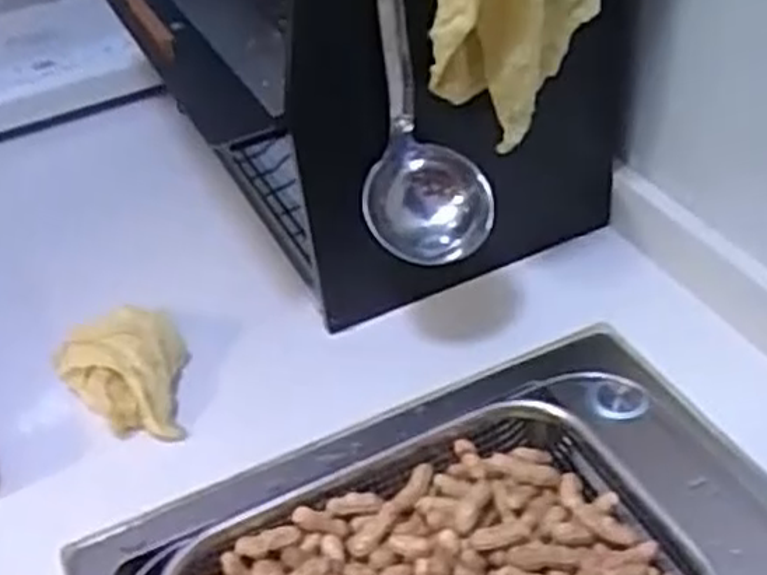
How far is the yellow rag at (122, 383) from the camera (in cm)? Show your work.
Opposite edges: (123, 307), (123, 438)
Actual size: about 9.1 cm
Apparent size = 438 - 307 = 131 px
Focal length: about 950 px
Depth = focal length * actual size / apparent size = 950 * 9.1 / 131 = 66.0 cm
